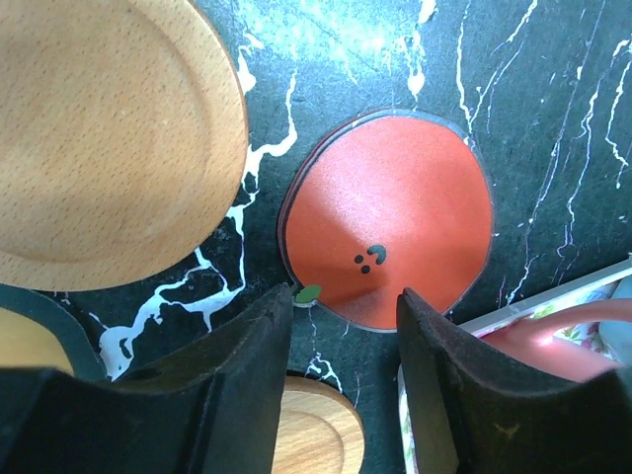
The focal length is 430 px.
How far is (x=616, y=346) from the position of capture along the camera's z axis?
0.623ft

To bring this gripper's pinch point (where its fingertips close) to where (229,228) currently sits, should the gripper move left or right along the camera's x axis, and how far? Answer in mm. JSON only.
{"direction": "left", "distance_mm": 36}

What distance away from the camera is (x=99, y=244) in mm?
122

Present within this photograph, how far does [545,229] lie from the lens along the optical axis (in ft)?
0.577

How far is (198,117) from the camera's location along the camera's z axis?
0.385 ft

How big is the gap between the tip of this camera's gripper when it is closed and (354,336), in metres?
0.028

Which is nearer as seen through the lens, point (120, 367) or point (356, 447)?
point (120, 367)

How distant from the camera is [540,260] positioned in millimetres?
181

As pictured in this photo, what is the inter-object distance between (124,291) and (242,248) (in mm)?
38

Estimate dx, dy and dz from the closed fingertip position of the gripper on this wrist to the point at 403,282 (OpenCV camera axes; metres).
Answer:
(0.025, -0.002, 0.013)

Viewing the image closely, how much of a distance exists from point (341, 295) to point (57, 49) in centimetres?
10.9

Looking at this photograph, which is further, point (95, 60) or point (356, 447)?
point (356, 447)

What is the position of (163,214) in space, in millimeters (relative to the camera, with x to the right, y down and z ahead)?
(-43, -6, 124)

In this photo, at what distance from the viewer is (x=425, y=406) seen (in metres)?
0.091

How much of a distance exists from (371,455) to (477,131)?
15.1 centimetres

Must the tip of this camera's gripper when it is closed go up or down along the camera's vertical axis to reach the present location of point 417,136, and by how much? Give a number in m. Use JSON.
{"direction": "up", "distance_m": 0.053}

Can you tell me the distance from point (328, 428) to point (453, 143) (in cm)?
12.1

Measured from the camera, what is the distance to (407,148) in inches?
5.62

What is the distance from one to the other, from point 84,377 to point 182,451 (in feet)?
0.337

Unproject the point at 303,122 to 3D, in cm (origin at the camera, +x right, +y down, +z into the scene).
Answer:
(-0.3, -3.5, 13.2)

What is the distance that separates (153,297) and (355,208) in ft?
0.233

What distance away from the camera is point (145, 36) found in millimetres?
107

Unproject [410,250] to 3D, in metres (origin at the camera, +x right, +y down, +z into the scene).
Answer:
(0.036, 0.005, 0.158)

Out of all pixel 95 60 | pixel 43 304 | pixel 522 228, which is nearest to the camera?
pixel 95 60

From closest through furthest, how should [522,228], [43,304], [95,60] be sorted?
[95,60] → [43,304] → [522,228]

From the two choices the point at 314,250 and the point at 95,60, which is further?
the point at 314,250

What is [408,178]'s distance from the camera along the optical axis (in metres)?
0.147
